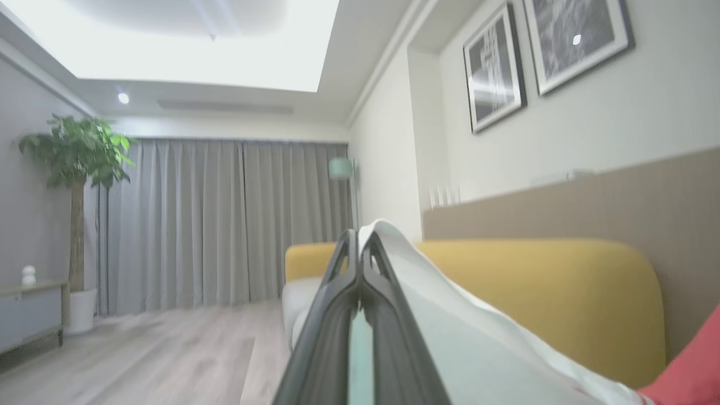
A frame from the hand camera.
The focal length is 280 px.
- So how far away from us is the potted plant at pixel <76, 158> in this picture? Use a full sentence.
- From where the picture was taken, the potted plant at pixel <76, 158> is about 2.31 m away.
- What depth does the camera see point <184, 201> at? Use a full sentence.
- In this image, the depth of point <184, 201> is roughly 3.27 m.
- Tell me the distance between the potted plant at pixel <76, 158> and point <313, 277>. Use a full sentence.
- Measured in 3D, the distance from the potted plant at pixel <76, 158> to point <313, 277> is 2.31 m.
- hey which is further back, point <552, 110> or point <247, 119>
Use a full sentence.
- Ranking point <552, 110> and point <247, 119> by depth, the farther comes out as point <247, 119>.
